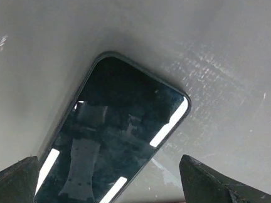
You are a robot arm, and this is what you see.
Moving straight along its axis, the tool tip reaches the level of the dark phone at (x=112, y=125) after 0.033 m.
